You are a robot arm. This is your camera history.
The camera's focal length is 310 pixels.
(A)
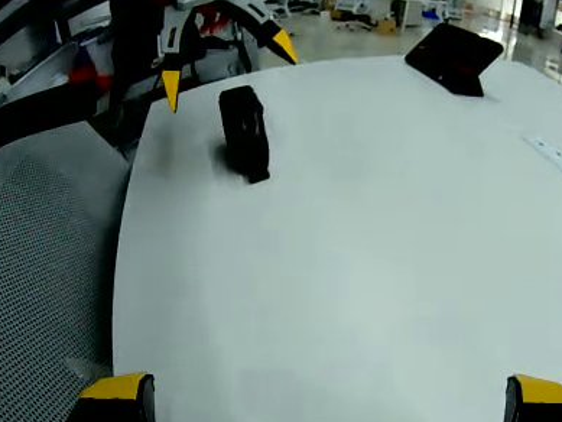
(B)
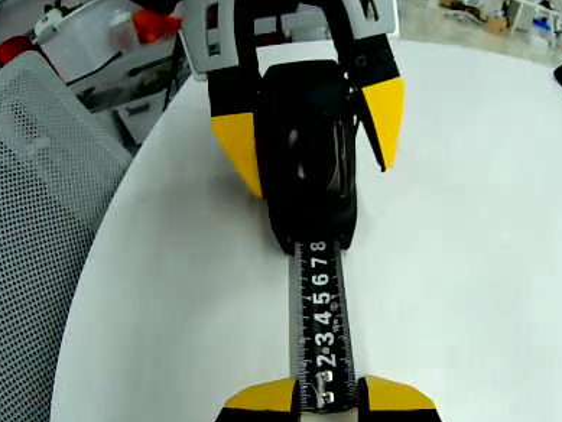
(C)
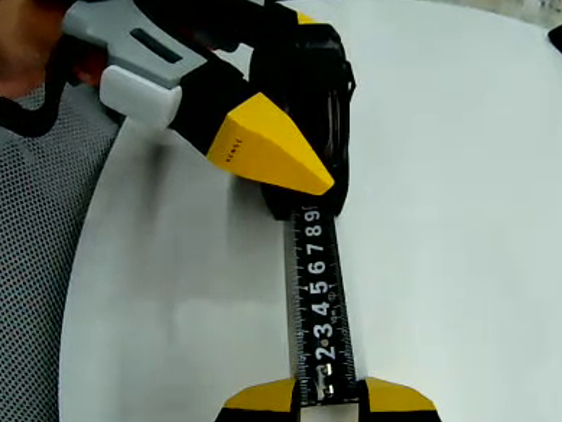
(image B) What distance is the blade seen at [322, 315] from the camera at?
Its depth is about 13 centimeters.
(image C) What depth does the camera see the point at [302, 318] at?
The camera is 12 centimeters from the point at [302, 318].
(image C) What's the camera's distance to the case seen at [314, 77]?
Maybe 12 centimeters.
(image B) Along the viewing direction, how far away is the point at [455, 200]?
About 18 centimeters from the camera.
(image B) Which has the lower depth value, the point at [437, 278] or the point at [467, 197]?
Pretty sure it's the point at [437, 278].
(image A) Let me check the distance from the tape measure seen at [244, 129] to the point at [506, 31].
577 centimeters or so.
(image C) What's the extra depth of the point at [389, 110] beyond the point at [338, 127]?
About 8 centimeters.
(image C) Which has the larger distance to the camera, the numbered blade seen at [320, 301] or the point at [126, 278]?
Probably the point at [126, 278].
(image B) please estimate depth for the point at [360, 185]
Roughly 20 centimeters.
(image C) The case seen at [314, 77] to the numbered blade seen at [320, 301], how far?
9 centimeters
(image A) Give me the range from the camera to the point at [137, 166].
Roughly 41 centimeters from the viewpoint.
